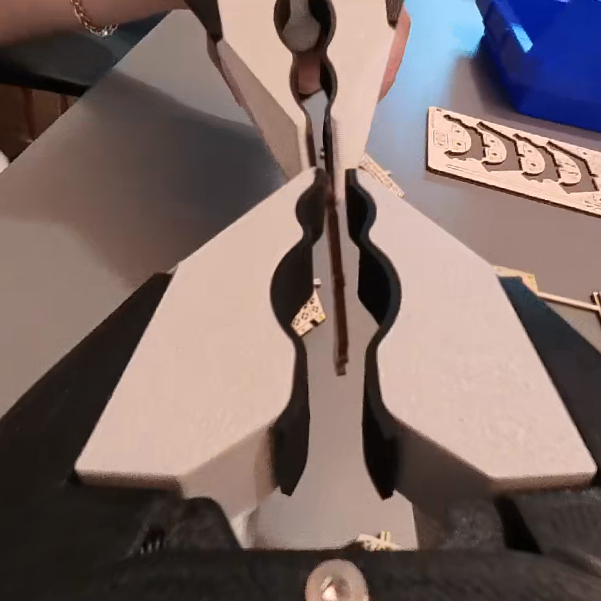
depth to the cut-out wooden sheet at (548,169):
36.3 centimeters.
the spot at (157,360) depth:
8.2 centimeters.
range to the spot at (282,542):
17.9 centimeters.
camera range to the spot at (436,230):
10.4 centimeters.
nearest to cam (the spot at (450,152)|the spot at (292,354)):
The spot at (292,354).
